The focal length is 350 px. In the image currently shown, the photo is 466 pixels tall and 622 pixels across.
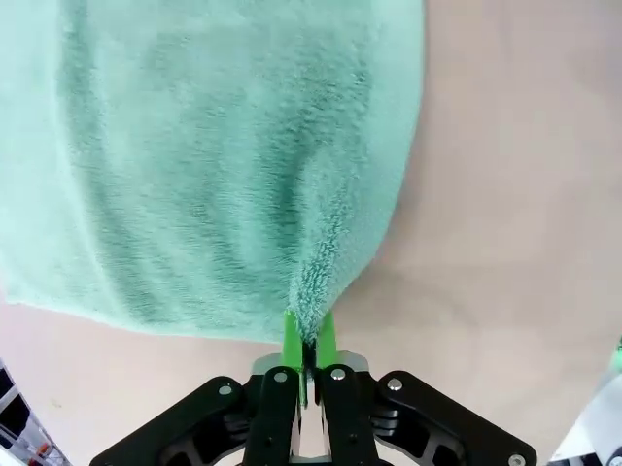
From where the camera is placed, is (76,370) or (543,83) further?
(76,370)

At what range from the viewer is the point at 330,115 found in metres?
0.130

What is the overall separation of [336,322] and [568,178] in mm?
134

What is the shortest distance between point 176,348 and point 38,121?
0.162 meters

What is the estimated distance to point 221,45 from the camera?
12.4cm

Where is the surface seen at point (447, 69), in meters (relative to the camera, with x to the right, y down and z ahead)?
(0.055, -0.068, 0.122)

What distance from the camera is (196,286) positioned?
0.172m

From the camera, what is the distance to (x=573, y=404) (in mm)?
174

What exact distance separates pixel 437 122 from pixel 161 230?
0.443 feet

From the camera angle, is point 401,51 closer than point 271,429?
No

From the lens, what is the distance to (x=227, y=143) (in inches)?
5.58

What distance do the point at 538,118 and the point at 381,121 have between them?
0.230ft

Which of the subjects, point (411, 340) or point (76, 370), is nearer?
point (411, 340)

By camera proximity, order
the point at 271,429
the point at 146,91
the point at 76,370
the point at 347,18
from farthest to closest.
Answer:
the point at 76,370 > the point at 146,91 > the point at 347,18 > the point at 271,429

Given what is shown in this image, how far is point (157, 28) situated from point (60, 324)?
235 millimetres

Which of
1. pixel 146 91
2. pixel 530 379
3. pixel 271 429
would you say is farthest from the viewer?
pixel 530 379

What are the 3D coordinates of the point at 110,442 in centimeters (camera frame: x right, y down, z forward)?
(-21.6, 22.0, 29.4)

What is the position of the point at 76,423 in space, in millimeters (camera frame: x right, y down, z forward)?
(-268, 212, 301)

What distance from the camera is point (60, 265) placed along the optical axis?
190 mm

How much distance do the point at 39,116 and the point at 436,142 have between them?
0.206 meters

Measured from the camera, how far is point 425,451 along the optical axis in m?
0.088

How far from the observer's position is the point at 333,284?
5.71 inches

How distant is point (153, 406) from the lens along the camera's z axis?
241 millimetres
